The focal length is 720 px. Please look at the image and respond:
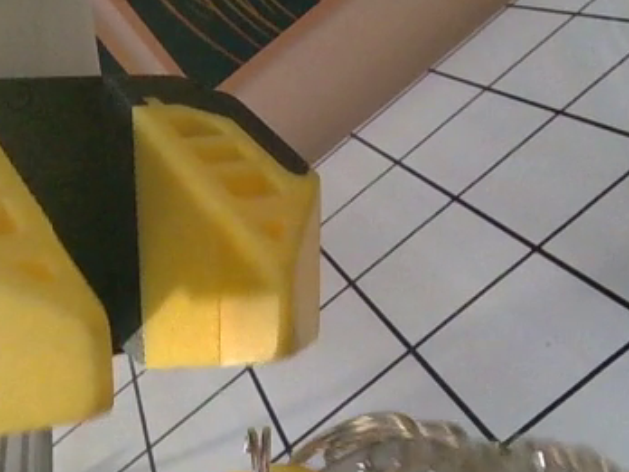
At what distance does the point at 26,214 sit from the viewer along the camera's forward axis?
3.77 inches

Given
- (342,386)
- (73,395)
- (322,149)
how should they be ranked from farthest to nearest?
1. (322,149)
2. (342,386)
3. (73,395)

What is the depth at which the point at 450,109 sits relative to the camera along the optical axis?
0.65 meters

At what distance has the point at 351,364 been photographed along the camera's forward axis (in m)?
0.48

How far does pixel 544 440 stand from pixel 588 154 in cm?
22.1

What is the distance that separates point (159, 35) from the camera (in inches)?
26.84

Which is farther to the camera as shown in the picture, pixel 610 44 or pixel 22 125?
pixel 610 44

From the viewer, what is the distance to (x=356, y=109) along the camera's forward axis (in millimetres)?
772

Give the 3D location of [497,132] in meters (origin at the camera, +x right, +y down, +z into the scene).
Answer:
(0.143, -0.081, 0.578)

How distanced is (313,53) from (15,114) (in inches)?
24.28

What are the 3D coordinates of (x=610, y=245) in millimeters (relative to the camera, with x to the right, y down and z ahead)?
(170, 5, 429)

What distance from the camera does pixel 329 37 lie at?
0.74m

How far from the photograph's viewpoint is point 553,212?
1.561ft

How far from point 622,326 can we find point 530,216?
120 millimetres

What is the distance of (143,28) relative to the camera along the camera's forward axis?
67.5cm

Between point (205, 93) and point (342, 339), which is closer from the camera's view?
point (205, 93)

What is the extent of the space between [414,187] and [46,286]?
520mm
